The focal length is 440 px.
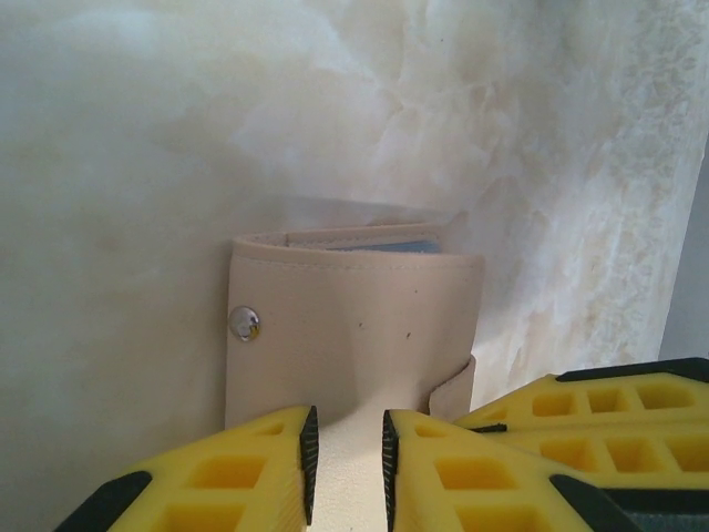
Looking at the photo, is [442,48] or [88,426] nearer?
[88,426]

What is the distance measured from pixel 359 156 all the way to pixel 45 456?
0.290 ft

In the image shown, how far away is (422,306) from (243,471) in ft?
0.19

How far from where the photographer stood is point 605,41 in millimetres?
204

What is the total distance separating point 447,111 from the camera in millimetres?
130

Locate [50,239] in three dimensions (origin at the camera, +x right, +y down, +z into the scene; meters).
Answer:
(-0.046, -0.005, 0.067)

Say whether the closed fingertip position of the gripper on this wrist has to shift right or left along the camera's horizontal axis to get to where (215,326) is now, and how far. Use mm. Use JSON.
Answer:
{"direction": "left", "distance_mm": 28}

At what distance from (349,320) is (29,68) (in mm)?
68

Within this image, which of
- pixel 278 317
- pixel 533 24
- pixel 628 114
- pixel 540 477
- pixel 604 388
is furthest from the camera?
pixel 628 114

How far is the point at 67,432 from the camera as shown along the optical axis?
0.244ft

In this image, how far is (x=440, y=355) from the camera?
0.12 m

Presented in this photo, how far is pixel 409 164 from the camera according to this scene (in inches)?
4.84

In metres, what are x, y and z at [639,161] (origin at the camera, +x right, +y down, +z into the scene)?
(0.191, -0.071, 0.282)

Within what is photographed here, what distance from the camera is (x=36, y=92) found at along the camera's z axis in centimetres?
6.2

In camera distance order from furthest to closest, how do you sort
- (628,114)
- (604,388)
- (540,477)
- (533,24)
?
(628,114) → (533,24) → (604,388) → (540,477)

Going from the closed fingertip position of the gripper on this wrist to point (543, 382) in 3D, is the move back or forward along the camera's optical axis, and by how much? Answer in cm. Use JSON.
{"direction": "forward", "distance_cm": 2.5}

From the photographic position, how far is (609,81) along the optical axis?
0.715ft

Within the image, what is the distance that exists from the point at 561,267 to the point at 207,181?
193 mm

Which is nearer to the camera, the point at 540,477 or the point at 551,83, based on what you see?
the point at 540,477

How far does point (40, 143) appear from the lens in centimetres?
6.4

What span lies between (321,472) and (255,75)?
0.285ft

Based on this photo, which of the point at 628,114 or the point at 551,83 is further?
the point at 628,114

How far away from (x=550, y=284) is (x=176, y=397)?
18.6 cm

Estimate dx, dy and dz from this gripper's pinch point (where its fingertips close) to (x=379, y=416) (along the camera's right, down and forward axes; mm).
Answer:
(7, 1, 11)

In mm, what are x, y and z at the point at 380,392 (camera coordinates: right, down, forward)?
(8, 29, 103)

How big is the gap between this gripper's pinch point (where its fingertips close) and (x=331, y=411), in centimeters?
0.6

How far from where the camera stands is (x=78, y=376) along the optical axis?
7.4 cm
